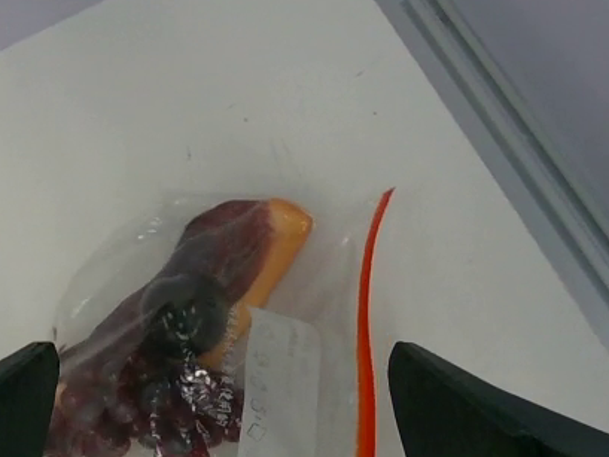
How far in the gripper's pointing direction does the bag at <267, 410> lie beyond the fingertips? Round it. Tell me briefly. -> 5 inches forward.
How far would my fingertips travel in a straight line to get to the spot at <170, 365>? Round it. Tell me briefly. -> About 11 inches straight-line.
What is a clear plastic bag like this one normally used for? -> It is normally used to hold and protect items, such as food, while keeping them visible.
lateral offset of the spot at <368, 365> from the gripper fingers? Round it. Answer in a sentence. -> I'd say 4 inches to the right.
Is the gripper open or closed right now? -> It is open.
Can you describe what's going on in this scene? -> A transparent plastic bag with a bright orange-red strip along one edge lies on a plain whitish surface, with dark reddish and orange-yellow shapes showing on or through it. Two black gripper fingers reach in from the bottom corners. A grey strip or edge runs diagonally across the upper right.
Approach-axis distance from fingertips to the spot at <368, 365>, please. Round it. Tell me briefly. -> Still 6 inches.
